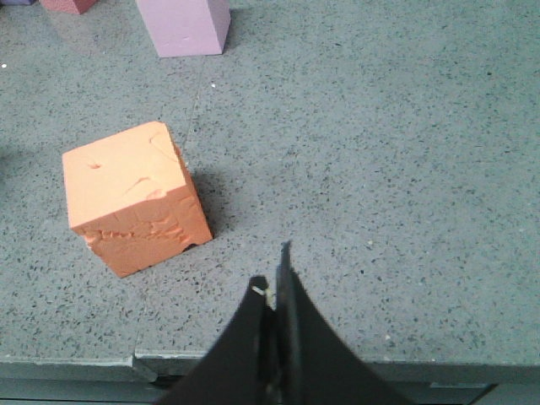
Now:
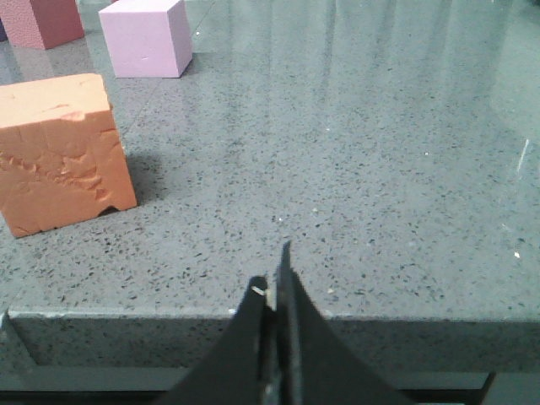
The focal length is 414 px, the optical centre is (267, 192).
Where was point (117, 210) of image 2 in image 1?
[197, 245]
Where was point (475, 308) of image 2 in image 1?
[510, 354]
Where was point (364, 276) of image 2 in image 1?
[416, 320]
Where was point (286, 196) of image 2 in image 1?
[342, 223]
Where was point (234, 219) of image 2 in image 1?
[298, 254]
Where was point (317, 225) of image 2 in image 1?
[373, 261]
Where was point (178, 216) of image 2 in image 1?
[249, 250]
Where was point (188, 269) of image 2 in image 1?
hidden
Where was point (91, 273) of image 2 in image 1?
[190, 316]
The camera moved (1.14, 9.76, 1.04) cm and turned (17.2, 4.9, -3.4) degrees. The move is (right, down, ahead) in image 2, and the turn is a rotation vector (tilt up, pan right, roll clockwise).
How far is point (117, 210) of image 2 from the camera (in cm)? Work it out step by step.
Match in image 1: (197, 245)
Lens distortion: small
Without the rotation = (197, 245) rotated by (-17.2, -4.9, 3.4) degrees = (144, 377)
Shift in y = 377 - 210 = 167 px
Pixels from centre = 377 - 192 = 185 px
Depth = (focal length * move down - pixels from centre * move ahead) / shift = (414 * 9.76 - 185 * 1.04) / 167 = (4040.64 - 192.4) / 167 = 3848.24 / 167 = 23.0 cm
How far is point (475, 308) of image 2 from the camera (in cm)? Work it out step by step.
Match in image 1: (510, 354)
Lens distortion: small
Without the rotation = (510, 354) rotated by (-17.2, -4.9, 3.4) degrees = (490, 525)
Shift in y = 525 - 308 = 217 px
Pixels from centre = 525 - 192 = 333 px
Depth = (focal length * move down - pixels from centre * move ahead) / shift = (414 * 9.76 - 333 * 1.04) / 217 = (4040.64 - 346.32) / 217 = 3694.32 / 217 = 17.0 cm
